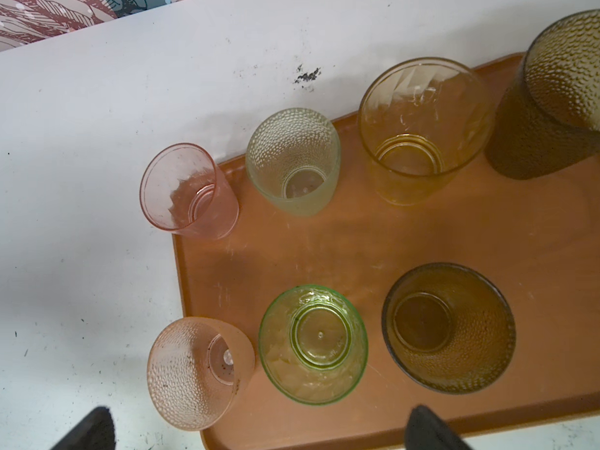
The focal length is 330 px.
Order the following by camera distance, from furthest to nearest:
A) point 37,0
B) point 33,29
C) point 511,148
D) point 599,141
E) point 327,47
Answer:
1. point 33,29
2. point 37,0
3. point 327,47
4. point 511,148
5. point 599,141

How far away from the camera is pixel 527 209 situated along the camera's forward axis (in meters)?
0.296

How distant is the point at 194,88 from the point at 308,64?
13.8 centimetres

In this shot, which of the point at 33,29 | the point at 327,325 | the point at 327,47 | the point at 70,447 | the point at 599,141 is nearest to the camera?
the point at 70,447

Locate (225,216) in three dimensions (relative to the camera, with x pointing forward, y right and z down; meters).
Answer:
(0.300, -0.070, -0.007)

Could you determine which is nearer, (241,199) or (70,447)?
(70,447)

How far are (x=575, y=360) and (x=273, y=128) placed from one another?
28.2 cm

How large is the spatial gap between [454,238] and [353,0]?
0.868 ft

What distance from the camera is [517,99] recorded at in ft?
0.738

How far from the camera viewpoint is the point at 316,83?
361mm

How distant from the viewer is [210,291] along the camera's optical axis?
0.323 metres

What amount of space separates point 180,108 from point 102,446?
1.209 feet

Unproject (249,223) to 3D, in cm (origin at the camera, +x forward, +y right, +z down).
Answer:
(33.3, -5.3, -0.1)

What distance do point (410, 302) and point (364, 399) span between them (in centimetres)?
8.6

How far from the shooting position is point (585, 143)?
214 millimetres

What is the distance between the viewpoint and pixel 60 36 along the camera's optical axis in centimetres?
45.1

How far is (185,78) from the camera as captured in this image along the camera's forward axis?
1.291ft

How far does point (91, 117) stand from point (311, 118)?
0.319 meters

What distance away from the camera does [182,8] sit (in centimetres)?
42.0

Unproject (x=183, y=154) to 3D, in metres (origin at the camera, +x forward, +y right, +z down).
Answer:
(0.286, -0.105, -0.059)

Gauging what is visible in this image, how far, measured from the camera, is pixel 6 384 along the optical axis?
1.110 feet

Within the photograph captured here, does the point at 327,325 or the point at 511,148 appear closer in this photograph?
the point at 511,148

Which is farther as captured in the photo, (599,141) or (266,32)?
(266,32)
